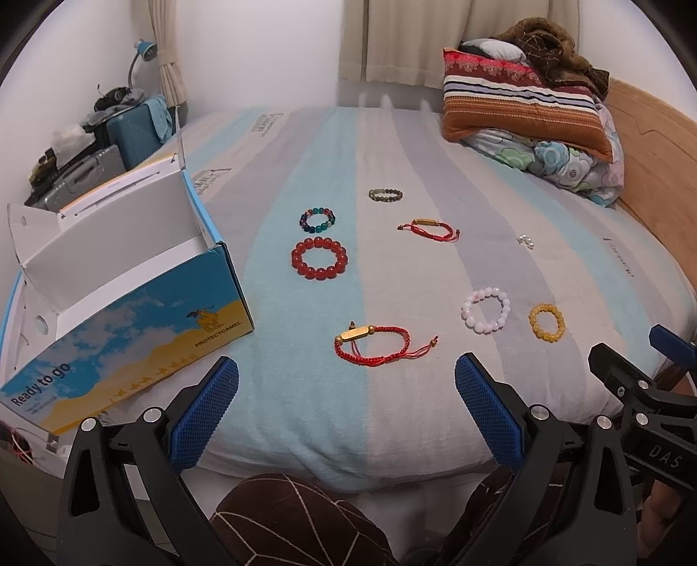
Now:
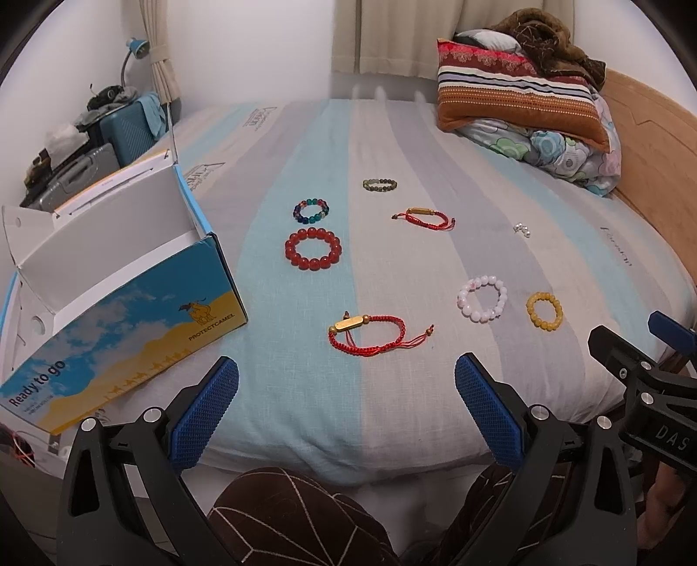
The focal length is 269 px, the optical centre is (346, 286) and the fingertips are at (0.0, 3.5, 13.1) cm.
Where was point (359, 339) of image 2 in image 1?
[364, 349]
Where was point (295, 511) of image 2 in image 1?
[298, 517]
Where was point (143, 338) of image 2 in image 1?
[151, 344]
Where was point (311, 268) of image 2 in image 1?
[318, 278]
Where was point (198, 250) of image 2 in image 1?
[207, 258]
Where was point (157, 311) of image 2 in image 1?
[165, 318]
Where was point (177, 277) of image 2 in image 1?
[187, 285]
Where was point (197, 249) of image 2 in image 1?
[206, 258]
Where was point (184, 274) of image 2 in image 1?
[194, 282]
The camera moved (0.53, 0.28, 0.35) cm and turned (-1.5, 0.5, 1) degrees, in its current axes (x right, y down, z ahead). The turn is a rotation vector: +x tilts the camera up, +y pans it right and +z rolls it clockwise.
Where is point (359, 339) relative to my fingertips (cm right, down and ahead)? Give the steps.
Same point in image 1: (364, 349)
Lens distortion: small
Without the rotation = (364, 349) rotated by (1.5, -0.5, -1) degrees = (363, 341)
Shift in x = 363 - 359 = 4 px, too small to triangulate
Depth by eye: about 26.1 cm
Right of the camera = (x - centre x) * depth / focal length = (359 - 346) * 26.1 / 269 = 1.3 cm
Down from the camera = (y - centre y) * depth / focal length = (339 - 286) * 26.1 / 269 = 5.1 cm
From the fingertips = (right, down, depth) - fingertips = (1.3, 5.1, 26.1) - (0.0, 3.5, 13.1) = (1.3, 1.6, 13.0) cm
If I closed now, would that point be between the fingertips? no
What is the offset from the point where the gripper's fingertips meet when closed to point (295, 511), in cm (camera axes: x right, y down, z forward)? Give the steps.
Same point in image 1: (298, 517)
Lens distortion: too large to triangulate
Depth by eye: about 16.2 cm
Right of the camera: about -4.2 cm
Down from the camera: about 18.8 cm
From the fingertips = (right, down, depth) - fingertips = (-4.2, 18.8, 16.2) - (0.0, 3.5, 13.1) = (-4.2, 15.3, 3.1) cm
If I closed now, would that point be between the fingertips? no
